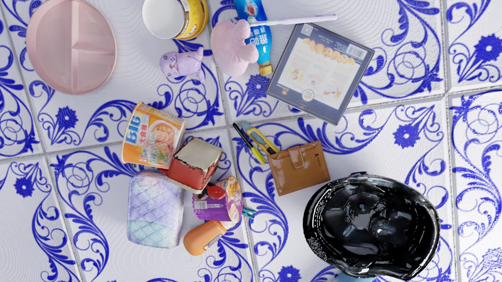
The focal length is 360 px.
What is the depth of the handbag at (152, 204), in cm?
90.8
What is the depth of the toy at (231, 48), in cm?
76.9
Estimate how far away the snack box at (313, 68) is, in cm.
79.8
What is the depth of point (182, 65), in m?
0.817
